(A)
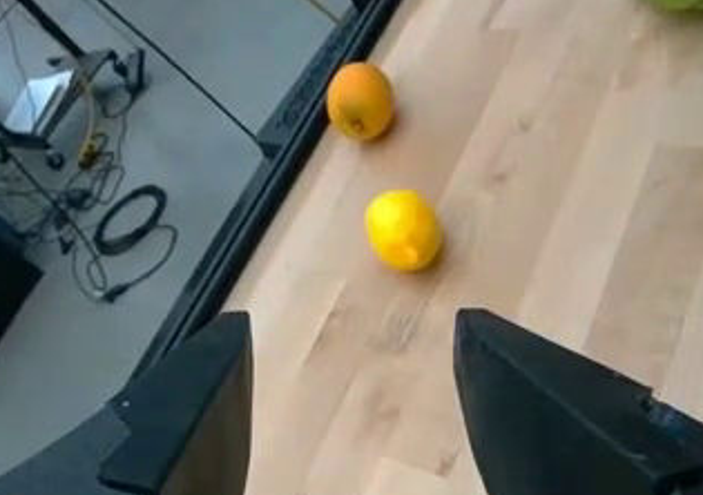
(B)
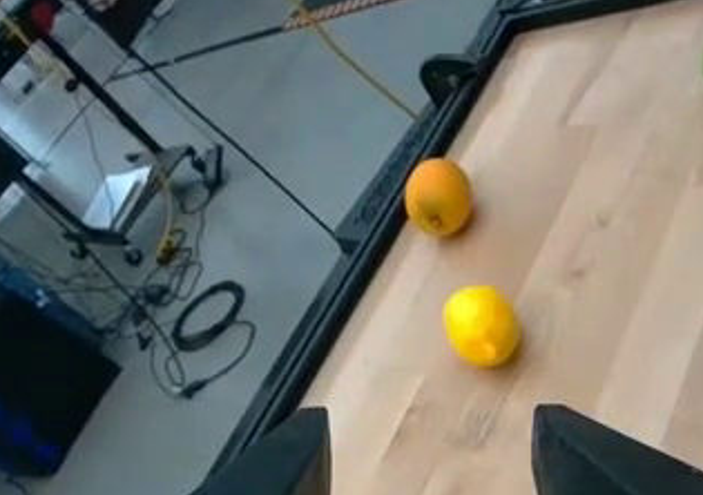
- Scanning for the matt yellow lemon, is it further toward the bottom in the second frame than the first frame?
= yes
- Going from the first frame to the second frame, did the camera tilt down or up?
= up
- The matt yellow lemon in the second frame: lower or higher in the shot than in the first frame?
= lower
